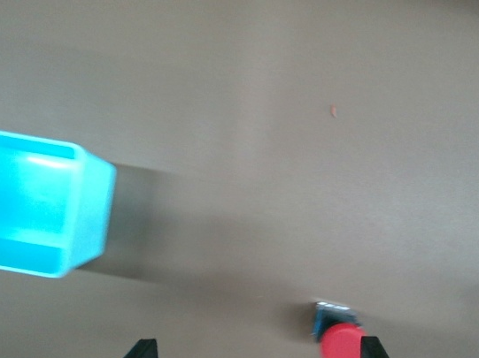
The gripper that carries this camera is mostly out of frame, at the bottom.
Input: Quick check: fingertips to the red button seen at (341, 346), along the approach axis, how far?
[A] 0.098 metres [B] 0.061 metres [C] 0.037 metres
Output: [A]
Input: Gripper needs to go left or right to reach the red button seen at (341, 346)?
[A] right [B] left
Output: [A]
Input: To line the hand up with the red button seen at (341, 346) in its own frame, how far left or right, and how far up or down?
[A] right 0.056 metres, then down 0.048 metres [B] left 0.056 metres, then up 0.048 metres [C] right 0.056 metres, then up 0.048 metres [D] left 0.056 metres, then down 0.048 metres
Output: [A]
